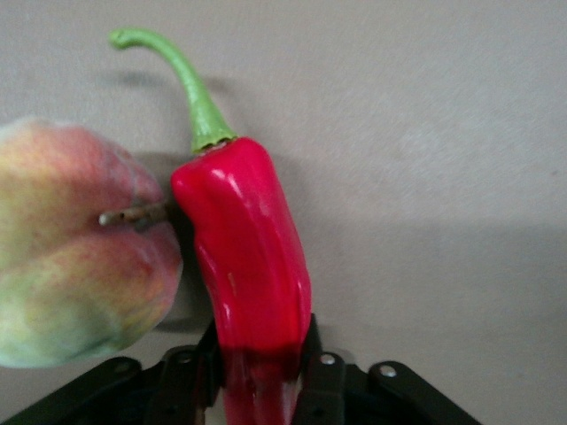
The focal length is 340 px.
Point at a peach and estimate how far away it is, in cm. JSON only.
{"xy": [87, 287], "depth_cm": 8.6}
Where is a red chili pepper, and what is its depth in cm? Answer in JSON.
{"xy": [229, 192], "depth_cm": 10.2}
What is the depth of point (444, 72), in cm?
14.4
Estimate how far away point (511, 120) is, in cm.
14.7
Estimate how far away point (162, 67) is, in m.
0.137
